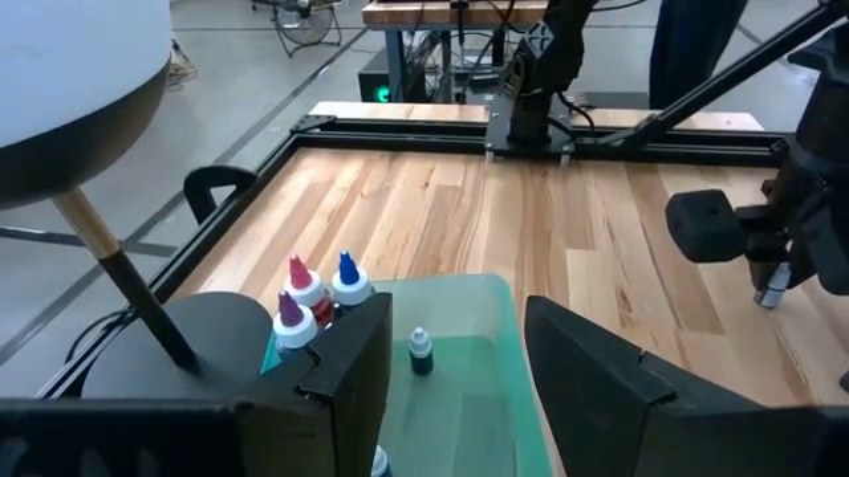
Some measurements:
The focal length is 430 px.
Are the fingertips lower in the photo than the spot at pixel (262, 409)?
No
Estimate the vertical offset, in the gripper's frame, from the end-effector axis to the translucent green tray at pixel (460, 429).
19.0 cm down
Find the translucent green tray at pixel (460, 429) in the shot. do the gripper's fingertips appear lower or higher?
Higher
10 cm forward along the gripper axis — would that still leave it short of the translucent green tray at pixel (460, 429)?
Yes
